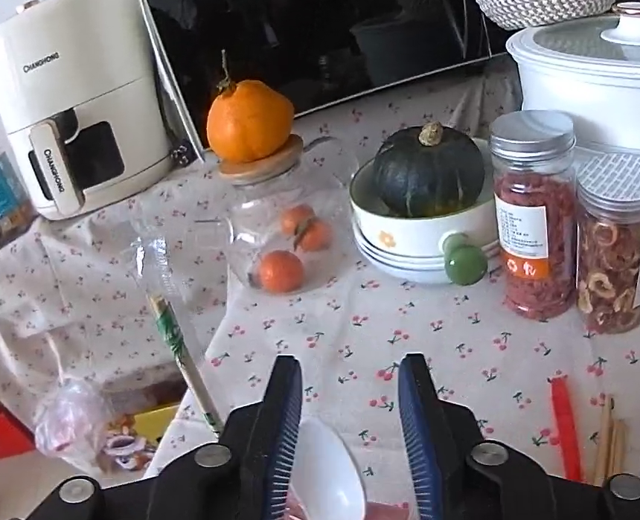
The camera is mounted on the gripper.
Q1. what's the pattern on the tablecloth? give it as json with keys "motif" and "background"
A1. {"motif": "small red cherries", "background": "white"}

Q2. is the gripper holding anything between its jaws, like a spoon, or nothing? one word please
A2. spoon

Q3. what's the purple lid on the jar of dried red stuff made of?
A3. that jar's lid isn't purple, it's silver and looks like metal.

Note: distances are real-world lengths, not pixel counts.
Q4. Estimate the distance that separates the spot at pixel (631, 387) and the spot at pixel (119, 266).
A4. 57.8 centimeters

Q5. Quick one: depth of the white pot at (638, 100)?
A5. 22.3 centimeters

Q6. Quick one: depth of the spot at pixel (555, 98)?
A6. 27.6 centimeters

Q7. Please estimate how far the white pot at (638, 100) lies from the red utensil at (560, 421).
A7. 20.9 centimeters

